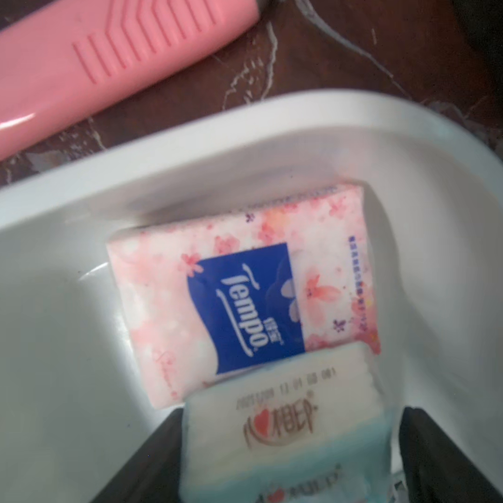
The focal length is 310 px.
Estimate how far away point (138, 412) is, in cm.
12.2
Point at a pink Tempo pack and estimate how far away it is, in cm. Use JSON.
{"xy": [245, 298], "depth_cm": 9.1}
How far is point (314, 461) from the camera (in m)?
0.08
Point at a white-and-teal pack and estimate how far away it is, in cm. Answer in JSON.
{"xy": [282, 435], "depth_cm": 7.8}
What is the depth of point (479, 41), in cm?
11.2
